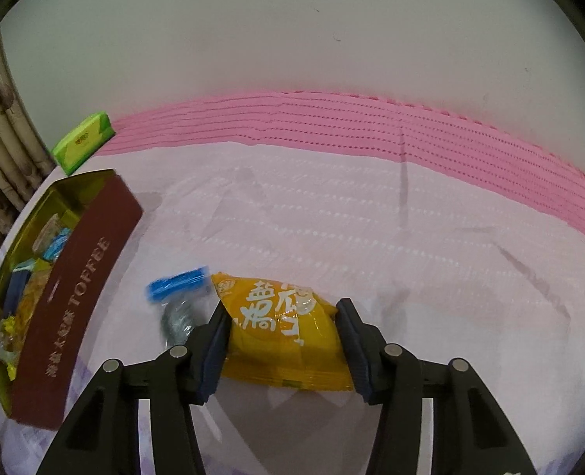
Which has the larger distance to the camera, the point at [468, 125] or the point at [249, 294]?
A. the point at [249, 294] B. the point at [468, 125]
Answer: B. the point at [468, 125]
The point at [136, 177] from the point at [252, 104], distance?
A. 0.175 m B. 0.259 m C. 0.119 m
Answer: A. 0.175 m
Find the depth of the point at [136, 177].
A. 0.217 m B. 0.142 m
Answer: A. 0.217 m
